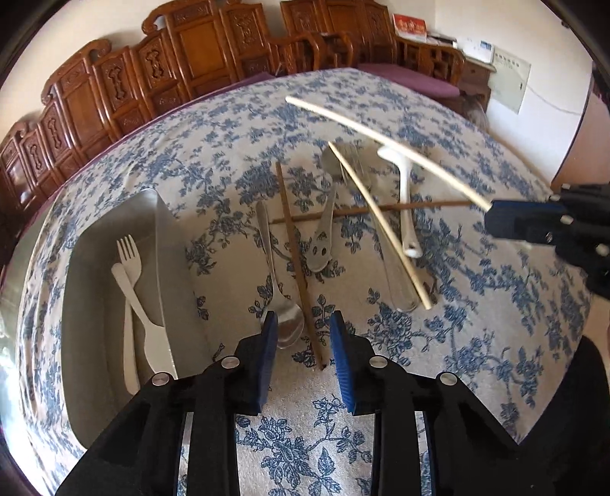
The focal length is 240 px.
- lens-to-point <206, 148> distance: 12 inches.
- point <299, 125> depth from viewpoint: 12 inches.
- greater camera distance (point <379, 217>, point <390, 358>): Point <379, 217>.
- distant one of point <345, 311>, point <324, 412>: Point <345, 311>.
